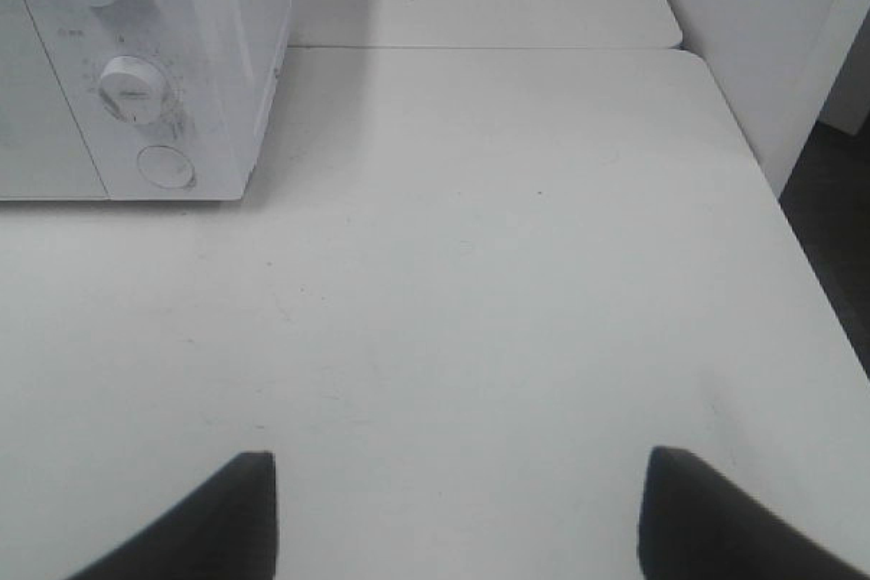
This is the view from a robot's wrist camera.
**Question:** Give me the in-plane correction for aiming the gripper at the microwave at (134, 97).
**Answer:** The offset is 18.5 centimeters to the left and 3.8 centimeters up.

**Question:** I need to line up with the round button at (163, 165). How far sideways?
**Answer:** 19.1 centimeters to the left.

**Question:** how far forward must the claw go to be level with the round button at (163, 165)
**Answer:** Estimated 39.3 centimeters.

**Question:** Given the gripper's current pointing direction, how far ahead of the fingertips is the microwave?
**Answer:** About 35.1 centimeters along the axis.

